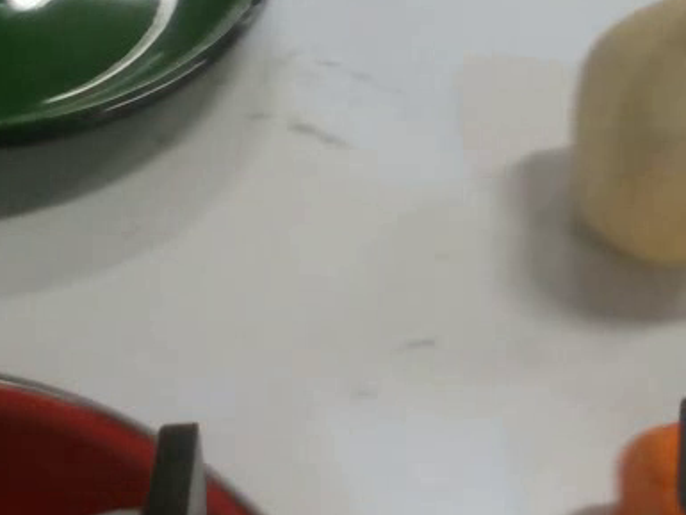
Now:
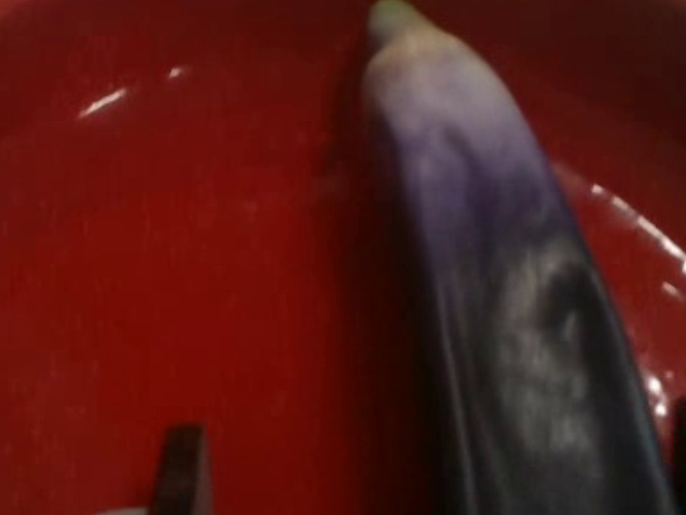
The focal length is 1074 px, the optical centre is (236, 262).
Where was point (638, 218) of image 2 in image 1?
out of view
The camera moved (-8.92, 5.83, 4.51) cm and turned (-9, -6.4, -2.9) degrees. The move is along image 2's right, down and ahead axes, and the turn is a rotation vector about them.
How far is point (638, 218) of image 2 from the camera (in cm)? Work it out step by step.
Match in image 1: out of view, so can't triangulate
Depth ≈ 23.3 cm
